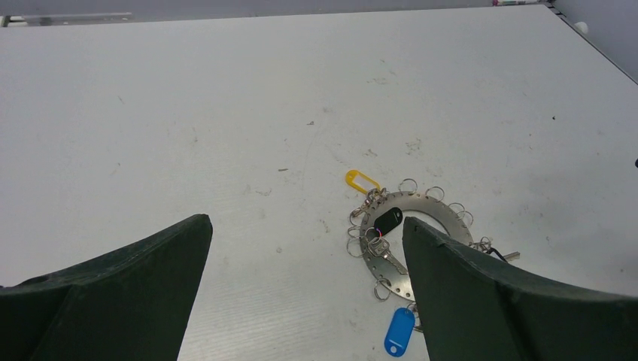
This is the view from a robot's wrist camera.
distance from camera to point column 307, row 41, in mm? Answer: The depth is 580 mm.
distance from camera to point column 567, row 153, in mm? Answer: The depth is 496 mm.
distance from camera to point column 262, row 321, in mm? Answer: The depth is 320 mm.
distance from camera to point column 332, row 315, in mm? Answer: The depth is 330 mm.
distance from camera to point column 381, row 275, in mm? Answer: The depth is 357 mm.
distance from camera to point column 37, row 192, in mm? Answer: The depth is 366 mm.
